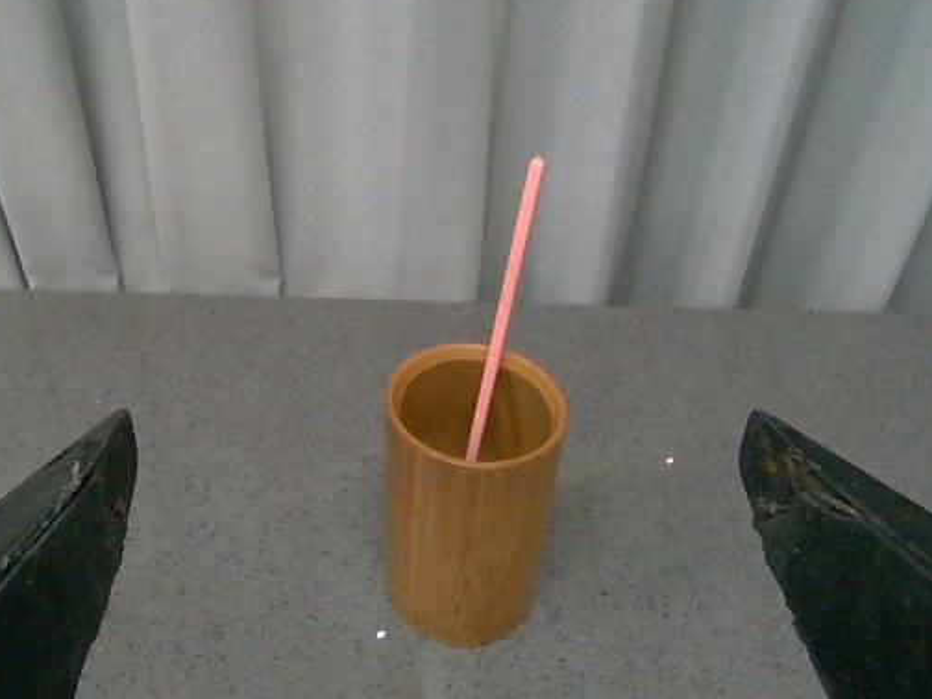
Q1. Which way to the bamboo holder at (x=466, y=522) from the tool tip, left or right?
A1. right

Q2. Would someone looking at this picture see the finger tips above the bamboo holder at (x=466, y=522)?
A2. yes

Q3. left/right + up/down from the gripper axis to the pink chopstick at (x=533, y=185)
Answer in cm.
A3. right 7.2 cm and down 7.3 cm

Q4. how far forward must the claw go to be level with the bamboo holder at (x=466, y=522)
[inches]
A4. 5.6 in

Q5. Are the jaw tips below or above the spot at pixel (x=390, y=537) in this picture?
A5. above

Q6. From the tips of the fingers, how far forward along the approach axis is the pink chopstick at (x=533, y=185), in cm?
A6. 24.5 cm

